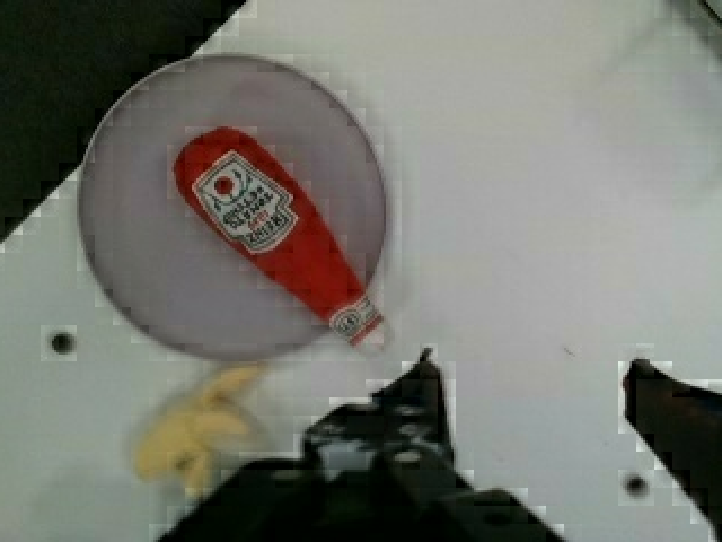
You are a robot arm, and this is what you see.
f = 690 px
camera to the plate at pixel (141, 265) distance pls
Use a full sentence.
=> The z-distance from the camera to the plate at pixel (141, 265) is 55.2 centimeters.
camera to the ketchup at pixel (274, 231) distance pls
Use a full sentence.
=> The z-distance from the camera to the ketchup at pixel (274, 231) is 49.9 centimeters.
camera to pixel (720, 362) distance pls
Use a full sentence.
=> The z-distance from the camera to pixel (720, 362) is 54.7 centimeters.
